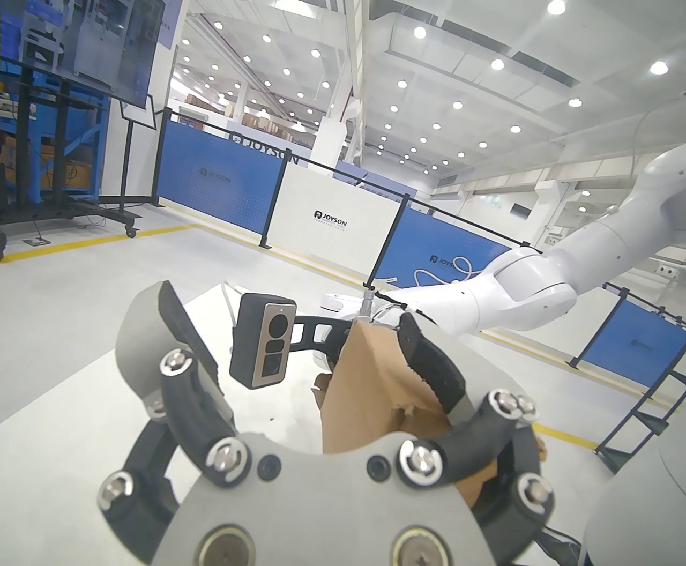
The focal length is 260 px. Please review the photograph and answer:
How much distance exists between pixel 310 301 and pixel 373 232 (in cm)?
118.9

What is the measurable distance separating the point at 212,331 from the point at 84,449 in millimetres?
268

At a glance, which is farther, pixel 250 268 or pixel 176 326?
pixel 250 268

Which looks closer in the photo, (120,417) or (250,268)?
(120,417)

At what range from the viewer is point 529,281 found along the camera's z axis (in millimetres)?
346

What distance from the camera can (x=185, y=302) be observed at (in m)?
1.590

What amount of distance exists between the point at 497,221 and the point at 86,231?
666.0cm

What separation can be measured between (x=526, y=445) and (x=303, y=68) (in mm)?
6276

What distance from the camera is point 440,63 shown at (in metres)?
4.094

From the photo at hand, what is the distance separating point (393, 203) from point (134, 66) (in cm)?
249.7

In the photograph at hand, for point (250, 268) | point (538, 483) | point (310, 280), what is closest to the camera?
point (538, 483)

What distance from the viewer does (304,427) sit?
0.382 meters

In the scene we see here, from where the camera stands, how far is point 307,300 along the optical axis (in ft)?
7.479

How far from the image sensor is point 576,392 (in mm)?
2358

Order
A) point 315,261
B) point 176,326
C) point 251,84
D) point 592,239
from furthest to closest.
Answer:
point 251,84 → point 315,261 → point 592,239 → point 176,326

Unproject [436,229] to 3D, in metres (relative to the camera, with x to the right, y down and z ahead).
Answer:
(1.199, -0.645, 2.806)

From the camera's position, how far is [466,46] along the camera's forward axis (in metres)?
3.599

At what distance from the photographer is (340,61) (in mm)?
4309

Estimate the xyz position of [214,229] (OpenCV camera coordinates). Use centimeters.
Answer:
(-143.7, -74.0, 321.6)

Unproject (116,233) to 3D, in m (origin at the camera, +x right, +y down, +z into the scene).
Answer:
(-1.793, -0.461, 2.098)

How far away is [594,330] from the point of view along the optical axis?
2832 millimetres

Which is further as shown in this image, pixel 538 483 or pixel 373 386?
pixel 373 386

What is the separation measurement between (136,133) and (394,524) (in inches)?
142.70
